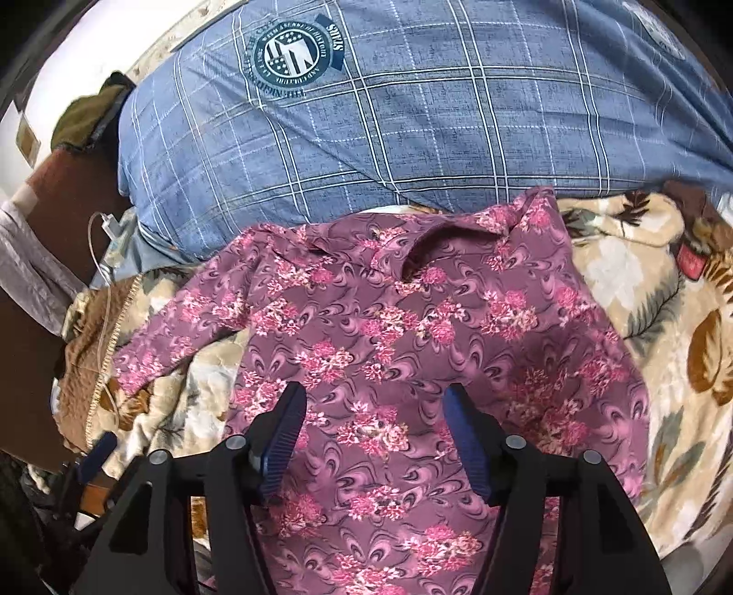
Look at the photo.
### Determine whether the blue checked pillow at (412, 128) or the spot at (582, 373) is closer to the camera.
the spot at (582, 373)

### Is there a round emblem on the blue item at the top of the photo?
Yes, there is.

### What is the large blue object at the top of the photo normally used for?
Supporting the head while resting

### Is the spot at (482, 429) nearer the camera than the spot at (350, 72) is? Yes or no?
yes

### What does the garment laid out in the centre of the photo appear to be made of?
Woven fabric

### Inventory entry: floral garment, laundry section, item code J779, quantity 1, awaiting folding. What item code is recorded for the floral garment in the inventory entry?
The recorded item code is J779.

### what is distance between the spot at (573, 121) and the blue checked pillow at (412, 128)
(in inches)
approx. 8.6 inches

